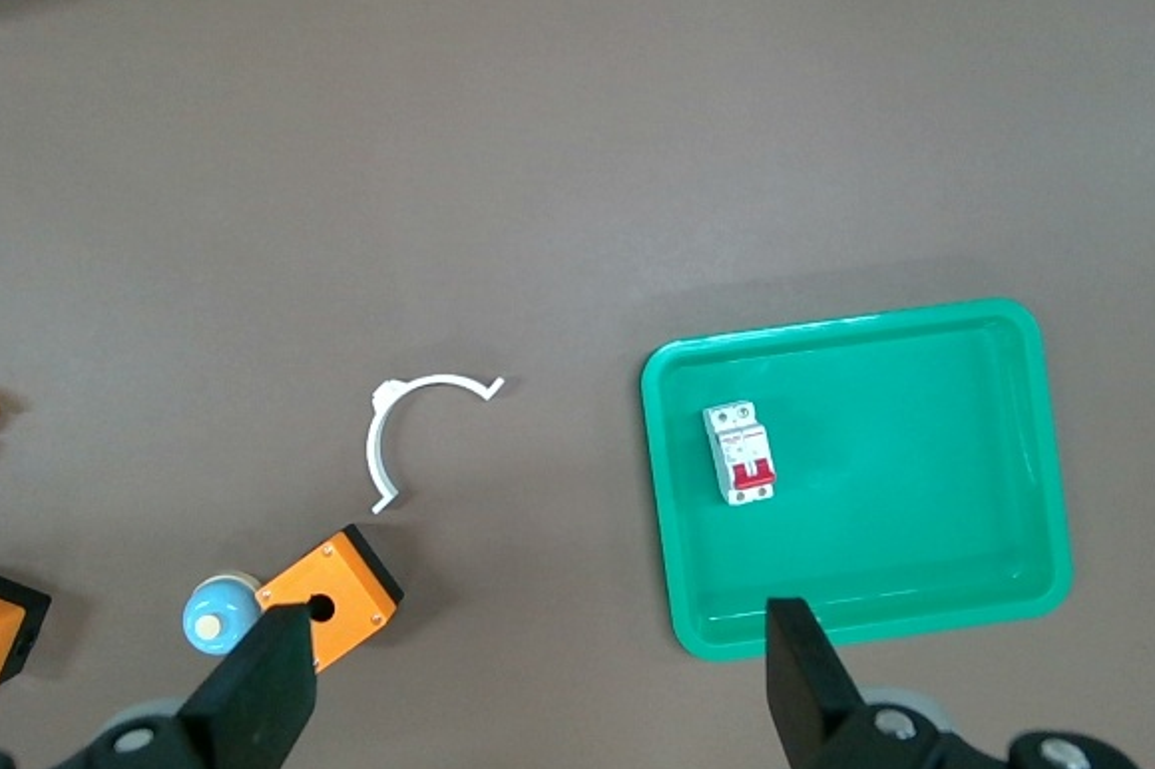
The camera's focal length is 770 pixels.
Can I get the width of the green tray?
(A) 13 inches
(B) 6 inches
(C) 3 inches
A

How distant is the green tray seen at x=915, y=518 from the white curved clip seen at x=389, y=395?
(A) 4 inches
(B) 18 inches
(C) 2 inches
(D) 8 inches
B

